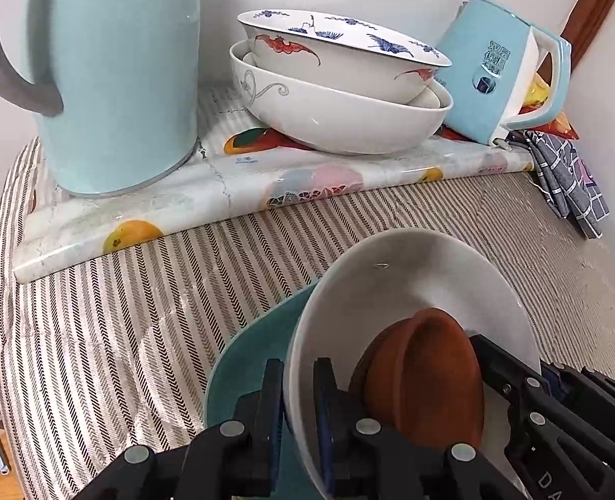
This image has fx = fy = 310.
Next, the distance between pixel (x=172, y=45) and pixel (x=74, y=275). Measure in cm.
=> 15.1 cm.
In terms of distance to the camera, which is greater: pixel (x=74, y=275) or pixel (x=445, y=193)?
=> Pixel (x=445, y=193).
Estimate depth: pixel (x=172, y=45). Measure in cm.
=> 14.2 cm.
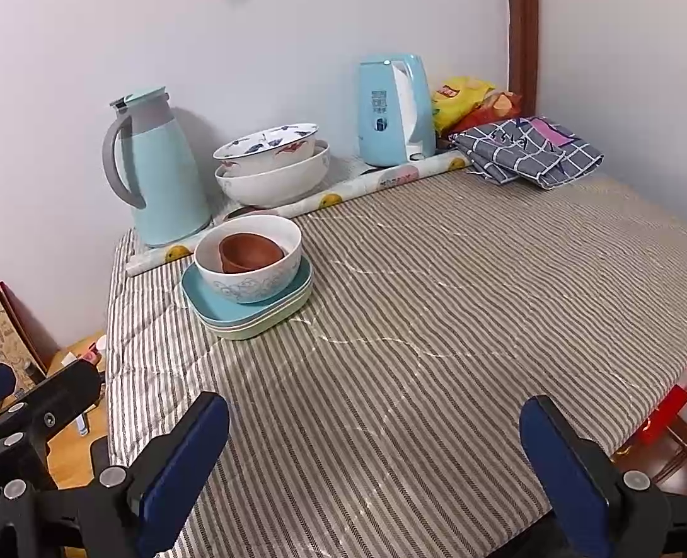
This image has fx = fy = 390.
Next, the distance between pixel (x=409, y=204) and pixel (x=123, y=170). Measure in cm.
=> 44.4 cm.
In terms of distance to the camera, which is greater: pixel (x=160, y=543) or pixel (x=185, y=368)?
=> Pixel (x=185, y=368).
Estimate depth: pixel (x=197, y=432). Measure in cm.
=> 9.3 cm.
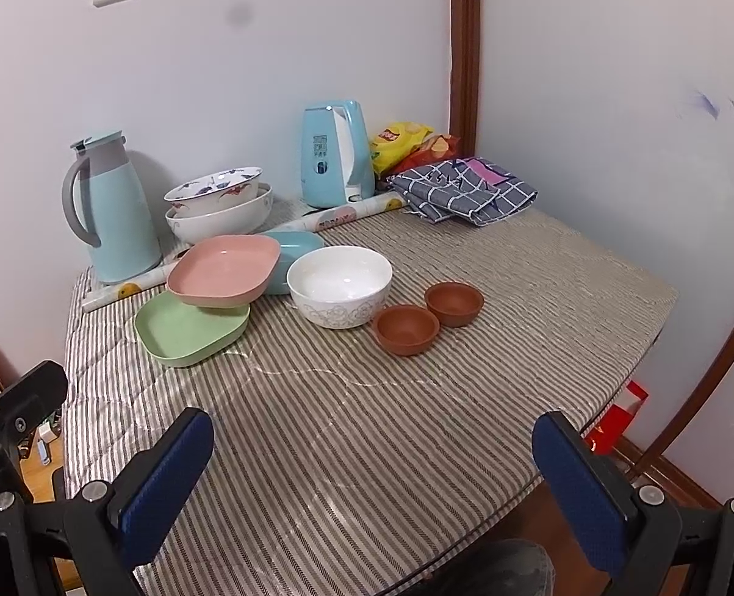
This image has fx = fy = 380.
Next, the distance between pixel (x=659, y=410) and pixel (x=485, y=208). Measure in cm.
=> 69.5 cm.
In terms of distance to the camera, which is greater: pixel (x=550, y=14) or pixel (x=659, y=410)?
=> Pixel (x=659, y=410).
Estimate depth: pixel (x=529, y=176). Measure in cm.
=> 85.9 cm.
